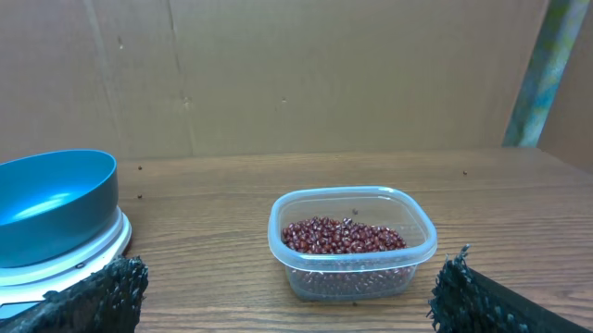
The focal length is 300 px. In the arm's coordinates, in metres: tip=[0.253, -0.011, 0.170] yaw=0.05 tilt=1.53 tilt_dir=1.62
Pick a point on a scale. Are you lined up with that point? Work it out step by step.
Scale: pixel (28, 281)
Spot straight below the gripper: below the image
Error right in the image ≈ -0.260 m
Error up in the image ≈ 0.137 m
Image right, in the arm's axes = (cos(yaw), sin(yaw)) = (cos(0.05), sin(0.05)) = (0.999, 0.050)
Image up, in the arm's axes = (-sin(yaw), cos(yaw)) = (-0.050, 0.999)
Move = error right * image right + error up * image up = -0.260 * (0.999, 0.050) + 0.137 * (-0.050, 0.999) = (-0.267, 0.124) m
Goal = tip + move = (0.253, -0.011) + (-0.267, 0.124) = (-0.014, 0.113) m
Length of the move = sqrt((-0.267)^2 + 0.124^2) = 0.294 m
Lined up (within 0.02 m)? 0.294 >= 0.02, so no
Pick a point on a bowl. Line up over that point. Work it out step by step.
Bowl: pixel (58, 184)
Spot straight below the gripper: below the image
Error right in the image ≈ -0.314 m
Error up in the image ≈ 0.269 m
Image right, in the arm's axes = (cos(yaw), sin(yaw)) = (cos(0.05), sin(0.05)) = (0.999, 0.050)
Image up, in the arm's axes = (-sin(yaw), cos(yaw)) = (-0.050, 0.999)
Move = error right * image right + error up * image up = -0.314 * (0.999, 0.050) + 0.269 * (-0.050, 0.999) = (-0.327, 0.253) m
Goal = tip + move = (0.253, -0.011) + (-0.327, 0.253) = (-0.074, 0.242) m
Length of the move = sqrt((-0.327)^2 + 0.253^2) = 0.413 m
Lined up to begin with (within 0.02 m)? 0.413 >= 0.02, so no
